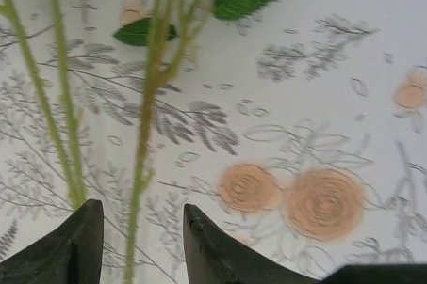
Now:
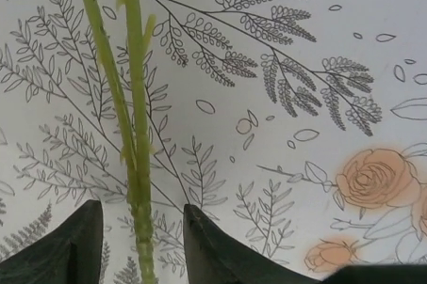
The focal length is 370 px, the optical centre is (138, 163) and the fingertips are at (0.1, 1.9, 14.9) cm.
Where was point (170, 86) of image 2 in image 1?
[90, 127]
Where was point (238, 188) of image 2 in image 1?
[148, 200]
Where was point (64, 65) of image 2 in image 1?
[20, 118]
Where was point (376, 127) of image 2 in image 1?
[237, 148]
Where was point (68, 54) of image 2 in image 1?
[22, 110]
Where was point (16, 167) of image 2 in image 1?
out of view
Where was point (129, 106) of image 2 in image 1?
[64, 143]
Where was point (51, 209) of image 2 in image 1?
[16, 223]
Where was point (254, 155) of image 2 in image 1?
[154, 174]
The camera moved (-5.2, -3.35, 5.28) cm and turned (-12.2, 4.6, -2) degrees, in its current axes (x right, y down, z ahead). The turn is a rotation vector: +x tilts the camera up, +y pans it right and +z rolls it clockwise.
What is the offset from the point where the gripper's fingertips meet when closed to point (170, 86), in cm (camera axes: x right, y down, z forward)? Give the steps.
Match in image 1: (90, 127)
Lens distortion: small
With the camera's turn undone = (90, 127) rotated by (12.2, -4.6, 2) degrees = (59, 41)
Shift in x = 59 - 170 = -111 px
Pixels from centre = 59 - 138 = -79 px
Depth = (focal length · move right - pixels from centre · move ahead) / shift = (370 · (-5.2) - (-79) · 5.28) / (-111) = (-1924 - (-417.12)) / (-111) = -1506.88 / (-111) = 13.6 cm
Right of the camera = (x - centre x) · depth / focal length = (170 - 138) · 13.6 / 370 = 1.2 cm
Down from the camera = (y - centre y) · depth / focal length = (86 - 163) · 13.6 / 370 = -2.8 cm
From the fingertips = (right, down, depth) - fingertips = (1.2, -2.8, 13.6) - (0.1, 1.9, 14.9) = (1.1, -4.7, -1.3) cm
If I closed now, would that point be between the fingertips? no
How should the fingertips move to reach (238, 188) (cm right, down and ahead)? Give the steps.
Match in image 1: (148, 200)
Lens distortion: small
With the camera's turn undone = (148, 200) rotated by (12.2, -4.6, 2) degrees = (118, 121)
Shift in x = 118 - 238 = -120 px
Pixels from centre = 118 - 138 = -20 px
Depth = (focal length · move right - pixels from centre · move ahead) / shift = (370 · (-5.2) - (-20) · 5.28) / (-120) = (-1924 - (-105.6)) / (-120) = -1818.4 / (-120) = 15.2 cm
Right of the camera = (x - centre x) · depth / focal length = (238 - 138) · 15.2 / 370 = 4.1 cm
Down from the camera = (y - centre y) · depth / focal length = (188 - 163) · 15.2 / 370 = 1.0 cm
From the fingertips = (right, down, depth) - fingertips = (4.1, 1.0, 15.2) - (0.1, 1.9, 14.9) = (4.0, -0.9, 0.3) cm
If I closed now, would that point be between the fingertips? maybe
